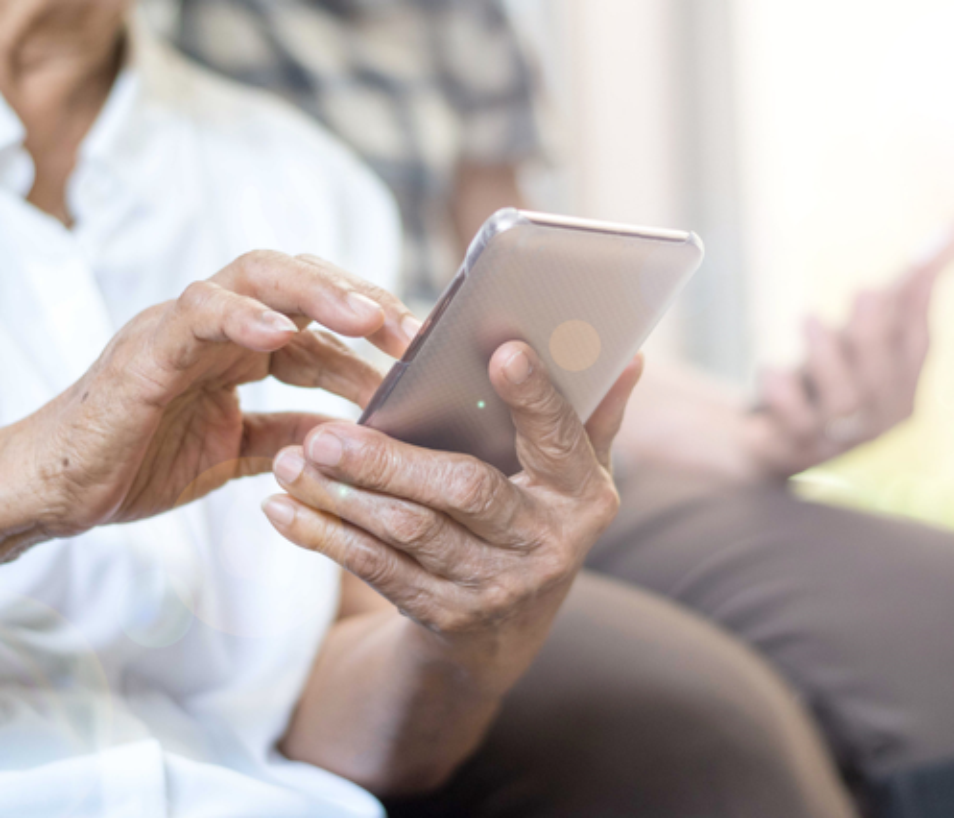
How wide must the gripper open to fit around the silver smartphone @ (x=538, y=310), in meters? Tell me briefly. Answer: Looks like 0.071 m.
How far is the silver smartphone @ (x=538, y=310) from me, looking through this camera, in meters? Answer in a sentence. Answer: I'd say 0.396 m.
